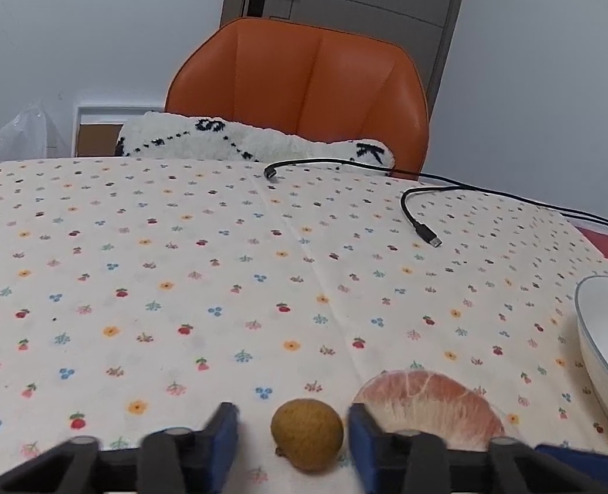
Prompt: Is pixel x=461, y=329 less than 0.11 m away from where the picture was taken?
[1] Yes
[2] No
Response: [2]

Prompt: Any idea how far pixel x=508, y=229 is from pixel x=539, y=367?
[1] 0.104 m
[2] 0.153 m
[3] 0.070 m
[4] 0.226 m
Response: [4]

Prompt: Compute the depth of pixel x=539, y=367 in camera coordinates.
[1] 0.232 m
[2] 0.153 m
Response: [1]

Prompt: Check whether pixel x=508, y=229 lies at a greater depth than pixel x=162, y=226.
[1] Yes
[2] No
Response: [1]

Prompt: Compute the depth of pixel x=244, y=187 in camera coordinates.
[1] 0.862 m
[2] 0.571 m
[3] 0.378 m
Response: [3]

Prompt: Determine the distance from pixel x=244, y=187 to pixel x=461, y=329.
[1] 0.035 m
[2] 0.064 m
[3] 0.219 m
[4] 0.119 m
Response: [3]

